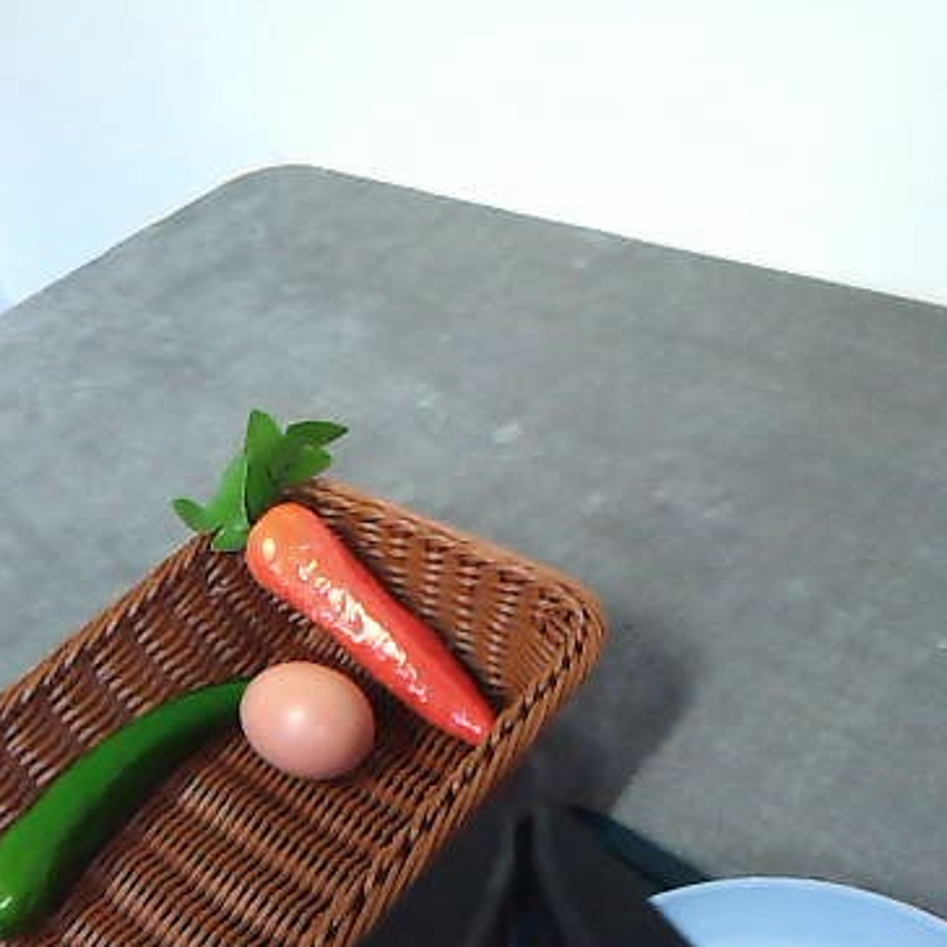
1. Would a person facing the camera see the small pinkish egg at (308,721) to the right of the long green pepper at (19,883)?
no
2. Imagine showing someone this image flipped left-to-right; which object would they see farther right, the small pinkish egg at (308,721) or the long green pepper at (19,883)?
the long green pepper
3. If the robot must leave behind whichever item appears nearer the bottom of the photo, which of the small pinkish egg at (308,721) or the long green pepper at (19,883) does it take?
the small pinkish egg
